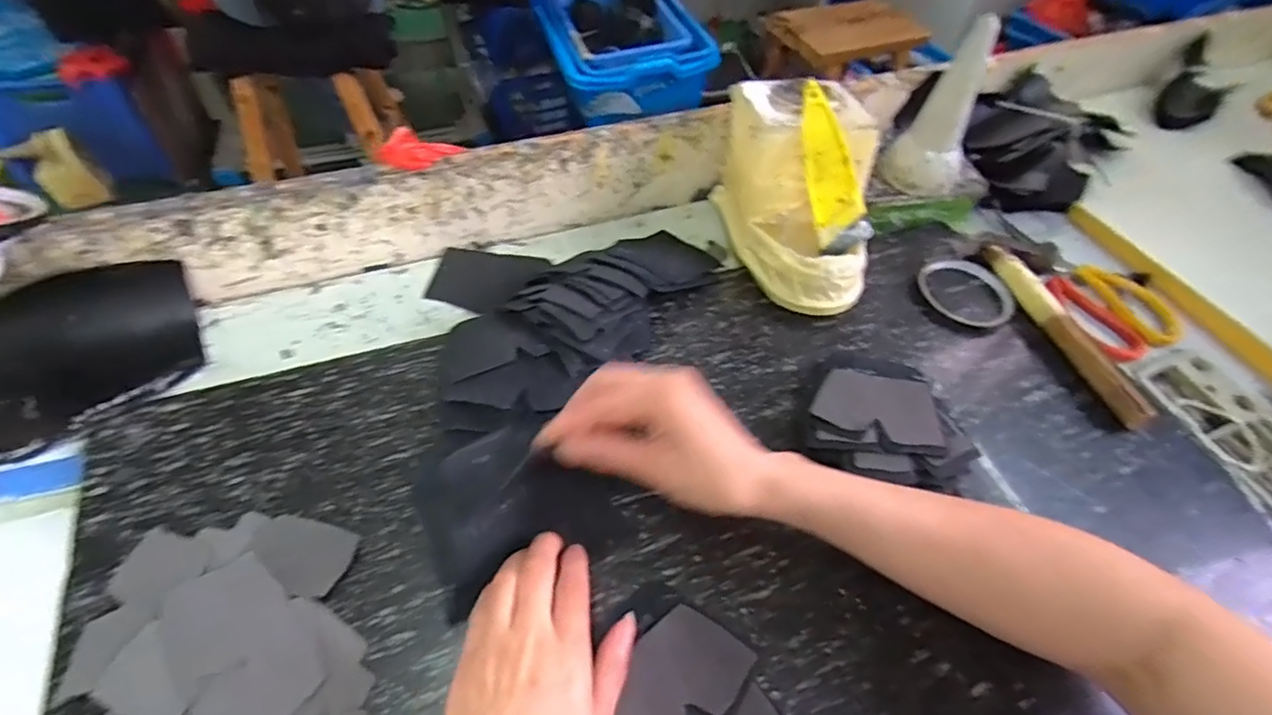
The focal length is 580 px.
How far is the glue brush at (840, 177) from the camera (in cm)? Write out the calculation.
Opposite edges: (812, 79), (846, 251)
Real span parallel to the image plane ~ 14.3 cm
Span in the image = sqrt((846 - 812)**2 + (251 - 79)**2) = 175 px
Depth = focal length * real span / span in the image = 580 * 14.3 / 175 = 47.4 cm
